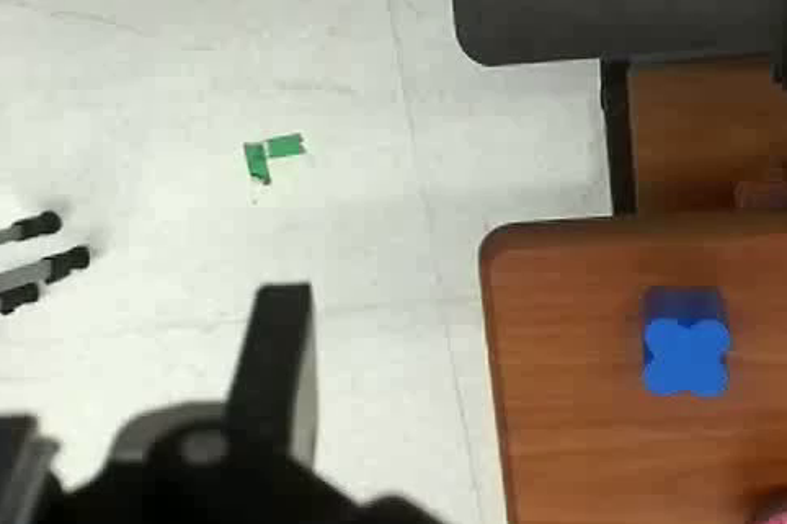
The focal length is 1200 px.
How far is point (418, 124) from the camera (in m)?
1.376
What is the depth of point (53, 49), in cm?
142.3
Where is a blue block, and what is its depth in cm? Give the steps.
Position in the image: (686, 338)
Edges: (686, 288), (686, 392)
Apparent span = 392 - 288 = 104 px
Physical span ~ 4.7 cm
Depth = focal length * physical span / apparent span = 1200 * 4.7 / 104 = 54.2 cm
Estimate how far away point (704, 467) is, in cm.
58.1
